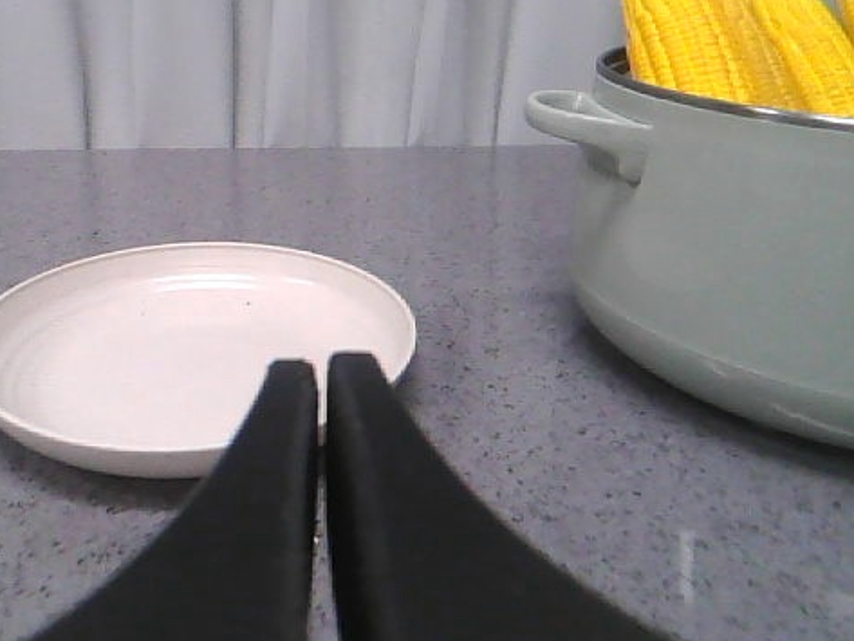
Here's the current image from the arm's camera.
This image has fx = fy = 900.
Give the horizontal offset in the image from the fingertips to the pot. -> 16.0 centimeters right
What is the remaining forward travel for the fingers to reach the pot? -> about 19.9 centimeters
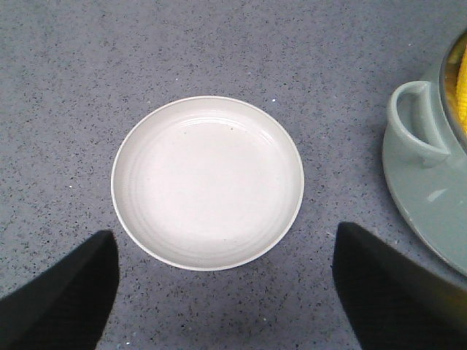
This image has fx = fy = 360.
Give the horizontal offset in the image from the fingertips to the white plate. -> 1.4 centimeters left
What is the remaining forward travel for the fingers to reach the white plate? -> about 25.9 centimeters
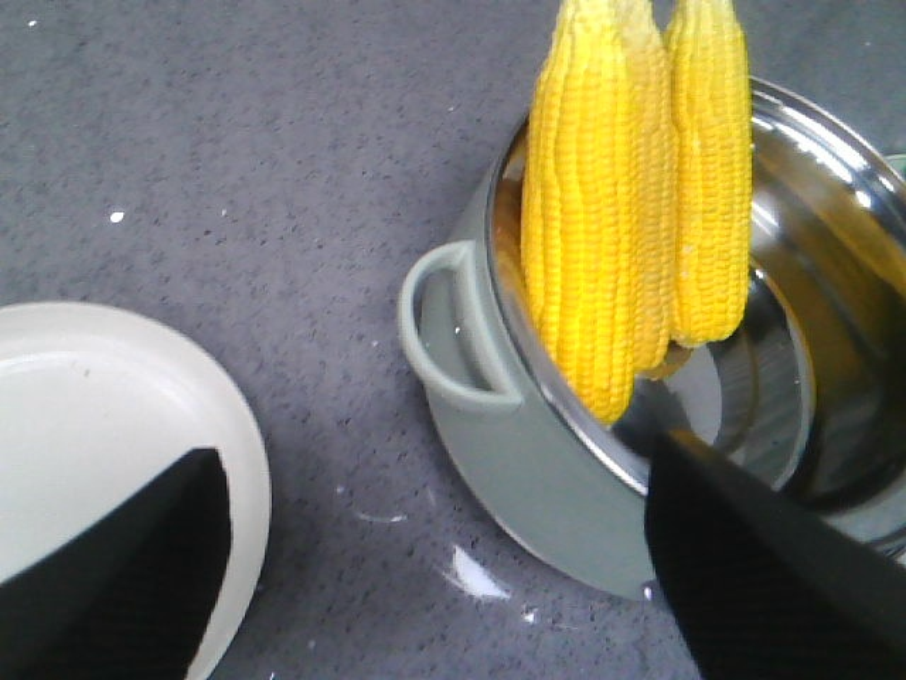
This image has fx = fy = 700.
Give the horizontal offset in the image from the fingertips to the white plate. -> 15.7 centimeters left
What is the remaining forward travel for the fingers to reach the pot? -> about 23.2 centimeters
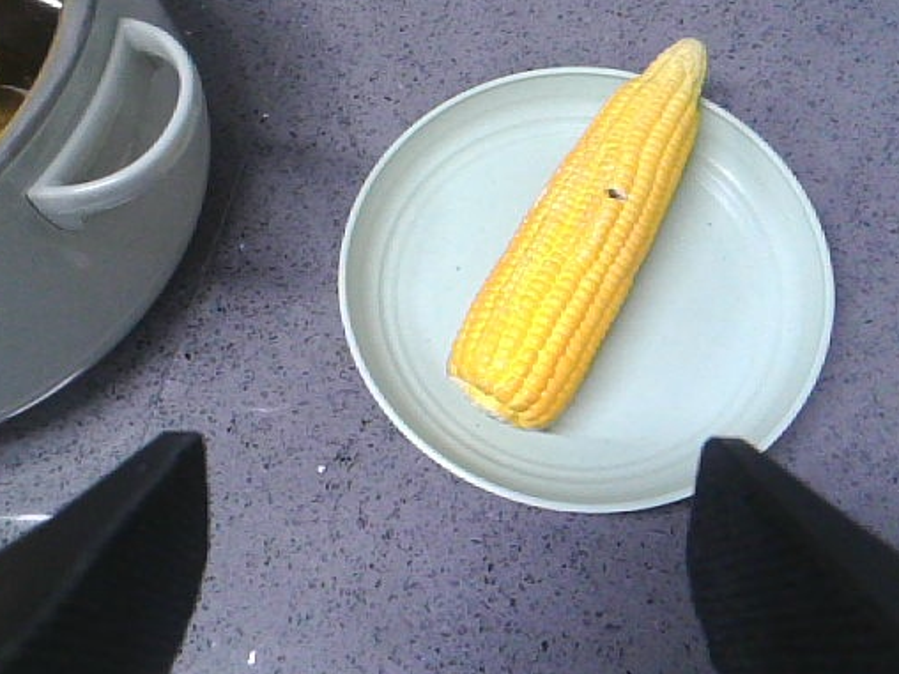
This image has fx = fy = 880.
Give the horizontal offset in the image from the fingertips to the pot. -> 13.1 centimeters left
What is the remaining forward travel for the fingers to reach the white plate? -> about 21.9 centimeters
